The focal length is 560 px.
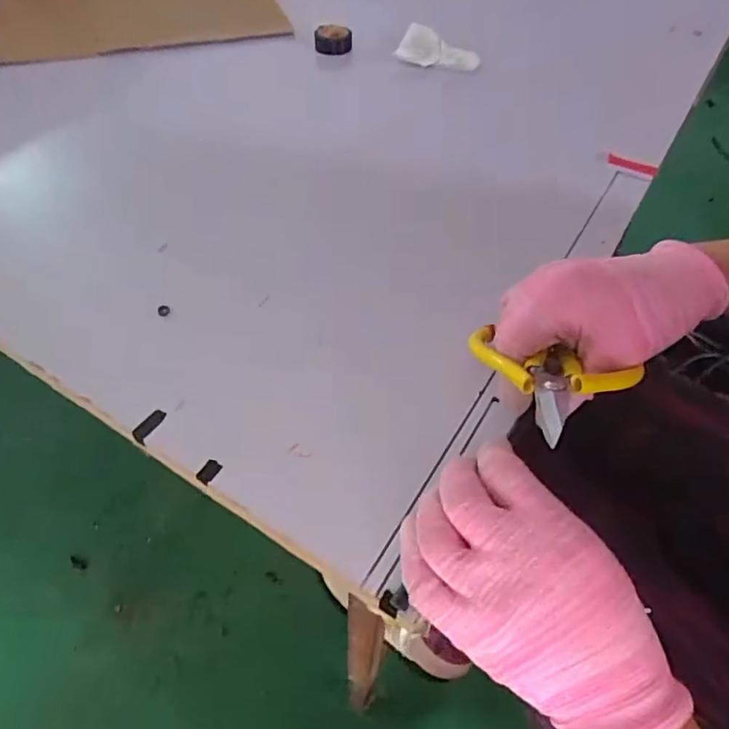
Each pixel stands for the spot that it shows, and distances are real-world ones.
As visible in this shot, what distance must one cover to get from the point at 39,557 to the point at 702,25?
171.9 cm

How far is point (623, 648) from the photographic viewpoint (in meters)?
0.250

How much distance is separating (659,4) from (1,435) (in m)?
1.596

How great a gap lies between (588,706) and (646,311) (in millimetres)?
192

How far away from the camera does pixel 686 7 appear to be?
1.186 meters

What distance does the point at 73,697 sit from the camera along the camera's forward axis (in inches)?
33.87

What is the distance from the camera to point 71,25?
0.866 metres

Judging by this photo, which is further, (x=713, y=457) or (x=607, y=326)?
(x=713, y=457)

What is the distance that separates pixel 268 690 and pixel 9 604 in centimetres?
44.3

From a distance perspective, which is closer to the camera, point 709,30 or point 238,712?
point 238,712

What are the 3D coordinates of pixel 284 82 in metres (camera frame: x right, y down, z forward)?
(-0.095, -0.337, 0.652)

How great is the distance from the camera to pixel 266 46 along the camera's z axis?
666mm

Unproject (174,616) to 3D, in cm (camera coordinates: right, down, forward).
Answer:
(-31.4, 41.4, 94.9)

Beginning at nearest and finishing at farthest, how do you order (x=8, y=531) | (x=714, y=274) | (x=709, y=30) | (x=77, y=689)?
1. (x=714, y=274)
2. (x=77, y=689)
3. (x=8, y=531)
4. (x=709, y=30)

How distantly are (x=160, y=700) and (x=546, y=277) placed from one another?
91.9 cm

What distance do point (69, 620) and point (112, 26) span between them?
3.144 ft

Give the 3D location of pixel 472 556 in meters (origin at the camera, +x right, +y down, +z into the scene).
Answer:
(0.047, 0.083, 0.252)

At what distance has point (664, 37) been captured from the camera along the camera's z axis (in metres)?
1.239

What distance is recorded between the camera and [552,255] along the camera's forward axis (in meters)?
0.454

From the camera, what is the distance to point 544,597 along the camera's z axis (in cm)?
24.4

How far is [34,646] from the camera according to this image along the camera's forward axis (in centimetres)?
89.5

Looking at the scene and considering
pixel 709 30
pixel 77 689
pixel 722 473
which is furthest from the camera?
pixel 709 30
